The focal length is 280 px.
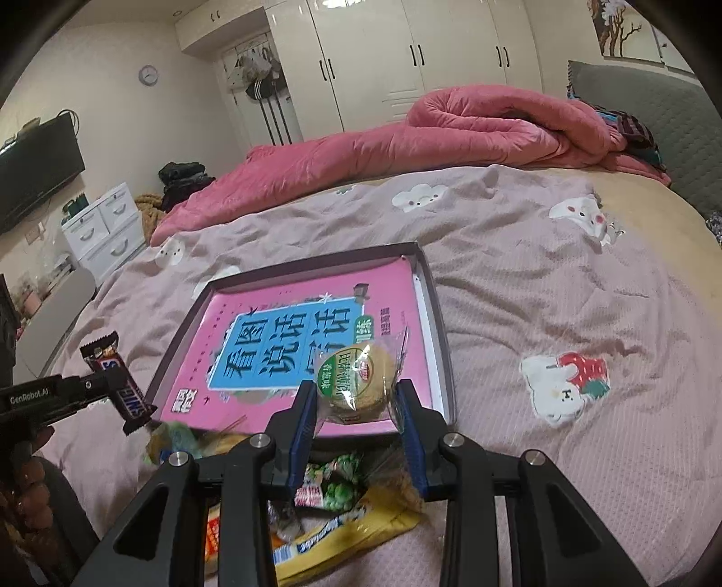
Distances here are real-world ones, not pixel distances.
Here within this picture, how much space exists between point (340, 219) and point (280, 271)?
0.453 ft

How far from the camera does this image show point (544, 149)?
0.560 m

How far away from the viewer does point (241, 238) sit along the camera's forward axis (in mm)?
480

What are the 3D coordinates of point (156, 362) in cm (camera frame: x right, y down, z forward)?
(-28.8, 6.6, 31.6)

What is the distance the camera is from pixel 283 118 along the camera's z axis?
2.518 meters

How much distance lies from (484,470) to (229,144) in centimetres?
353.1

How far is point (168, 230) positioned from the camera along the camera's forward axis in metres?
0.633

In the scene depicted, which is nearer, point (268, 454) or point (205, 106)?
point (268, 454)

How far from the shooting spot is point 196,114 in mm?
1913

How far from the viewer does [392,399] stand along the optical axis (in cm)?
11.4

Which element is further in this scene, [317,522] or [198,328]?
[198,328]

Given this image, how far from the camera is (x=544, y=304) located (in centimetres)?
23.1

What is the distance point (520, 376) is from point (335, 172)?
65.3 centimetres

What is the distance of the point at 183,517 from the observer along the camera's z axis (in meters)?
0.043

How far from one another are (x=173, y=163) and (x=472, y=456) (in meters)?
2.629

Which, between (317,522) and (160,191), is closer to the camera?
(317,522)

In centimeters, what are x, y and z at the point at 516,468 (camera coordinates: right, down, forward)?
(4.7, 4.5, 6.3)

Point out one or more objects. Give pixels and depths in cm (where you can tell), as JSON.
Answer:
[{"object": "rumpled pink quilt", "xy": [451, 131], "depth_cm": 59.7}, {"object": "round wall clock", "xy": [148, 75]}, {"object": "dark tv", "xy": [32, 172]}, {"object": "dusty-pink bedspread", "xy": [519, 280], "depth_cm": 25.3}, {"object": "pink book", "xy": [289, 334], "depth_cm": 29.0}, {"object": "shallow dark tray", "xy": [440, 343], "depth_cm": 21.9}]
